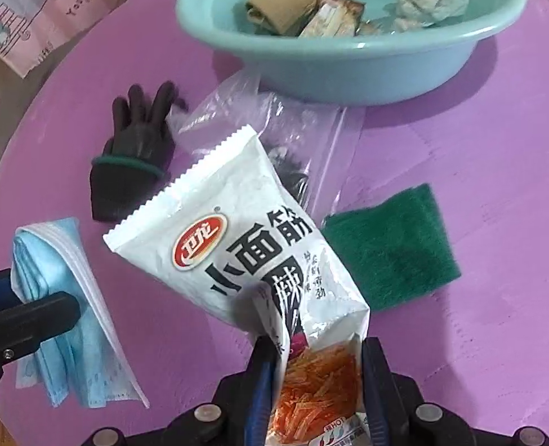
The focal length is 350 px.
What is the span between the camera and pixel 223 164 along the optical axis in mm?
130

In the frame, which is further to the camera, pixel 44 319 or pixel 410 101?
pixel 410 101

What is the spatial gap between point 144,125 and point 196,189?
0.558 feet

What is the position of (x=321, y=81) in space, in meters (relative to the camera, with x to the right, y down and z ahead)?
(0.028, -0.091, 0.208)

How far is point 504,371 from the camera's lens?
0.498 ft

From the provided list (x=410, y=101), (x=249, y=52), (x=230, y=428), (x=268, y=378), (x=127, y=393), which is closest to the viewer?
(x=230, y=428)

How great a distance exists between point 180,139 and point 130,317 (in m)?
0.135

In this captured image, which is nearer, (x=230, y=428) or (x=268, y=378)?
(x=230, y=428)

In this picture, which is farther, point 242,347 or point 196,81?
point 196,81

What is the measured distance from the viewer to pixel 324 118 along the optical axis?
0.780 feet

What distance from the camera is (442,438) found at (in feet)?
0.194

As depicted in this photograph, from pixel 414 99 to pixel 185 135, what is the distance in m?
0.172

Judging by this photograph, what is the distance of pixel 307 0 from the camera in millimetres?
265

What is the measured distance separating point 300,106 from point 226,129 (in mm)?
63

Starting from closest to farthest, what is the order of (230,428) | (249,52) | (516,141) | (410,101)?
1. (230,428)
2. (249,52)
3. (516,141)
4. (410,101)

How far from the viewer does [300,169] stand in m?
0.239

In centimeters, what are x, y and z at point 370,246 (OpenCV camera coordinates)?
(5.6, 1.3, 19.6)

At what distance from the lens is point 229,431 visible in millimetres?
72

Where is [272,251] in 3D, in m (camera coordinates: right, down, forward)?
(-0.001, 0.009, 0.107)

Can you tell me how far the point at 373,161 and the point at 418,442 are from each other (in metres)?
0.196

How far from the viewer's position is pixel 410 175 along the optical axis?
219mm

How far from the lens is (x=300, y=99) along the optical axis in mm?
244

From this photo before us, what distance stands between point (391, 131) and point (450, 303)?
0.130 m
